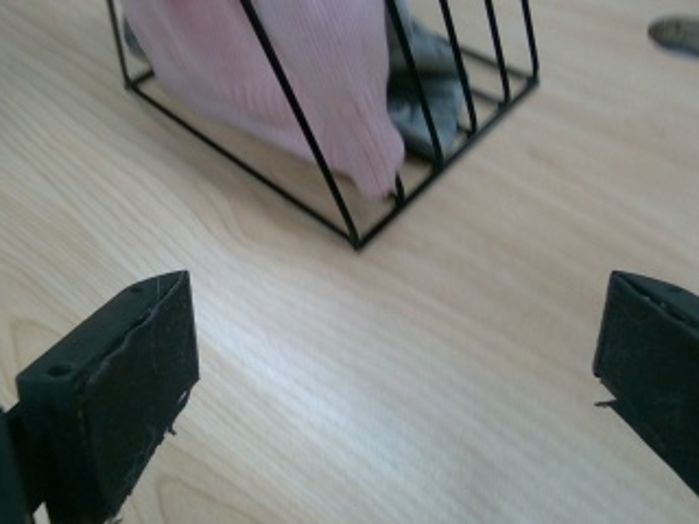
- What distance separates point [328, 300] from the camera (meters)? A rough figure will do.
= 0.20
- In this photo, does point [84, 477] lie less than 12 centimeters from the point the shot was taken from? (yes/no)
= Yes.
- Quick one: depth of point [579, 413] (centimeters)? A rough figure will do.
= 16
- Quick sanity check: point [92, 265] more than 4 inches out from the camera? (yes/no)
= Yes.
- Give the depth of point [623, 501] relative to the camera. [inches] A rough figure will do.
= 6
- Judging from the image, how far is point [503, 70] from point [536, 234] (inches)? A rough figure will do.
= 4
